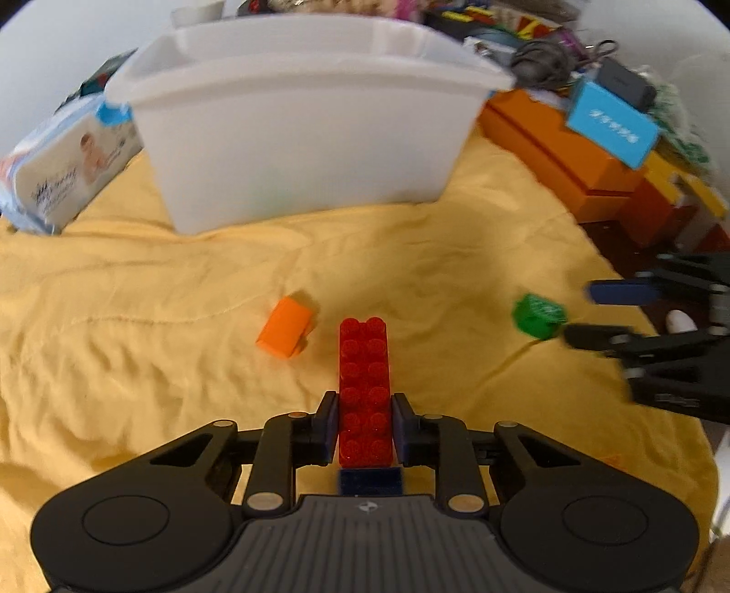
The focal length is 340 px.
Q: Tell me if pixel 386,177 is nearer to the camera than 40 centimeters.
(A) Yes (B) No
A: A
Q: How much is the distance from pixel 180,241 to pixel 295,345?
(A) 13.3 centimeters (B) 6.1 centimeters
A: A
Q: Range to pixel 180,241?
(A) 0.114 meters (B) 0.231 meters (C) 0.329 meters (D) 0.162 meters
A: B
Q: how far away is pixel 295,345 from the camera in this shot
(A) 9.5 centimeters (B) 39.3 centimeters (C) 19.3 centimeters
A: C
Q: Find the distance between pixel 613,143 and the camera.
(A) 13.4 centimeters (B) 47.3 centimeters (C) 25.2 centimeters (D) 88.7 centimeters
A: C
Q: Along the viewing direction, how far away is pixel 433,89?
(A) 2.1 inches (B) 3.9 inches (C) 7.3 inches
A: C
